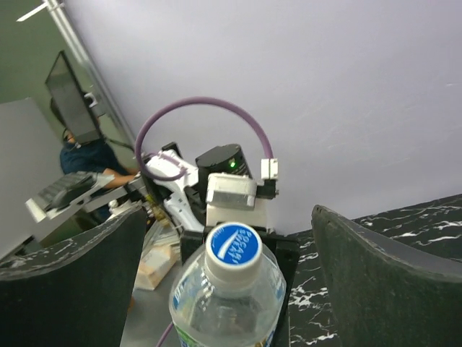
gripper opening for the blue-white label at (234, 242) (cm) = 2.4
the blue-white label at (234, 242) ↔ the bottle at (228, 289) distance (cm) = 2.3
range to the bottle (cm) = 14.1
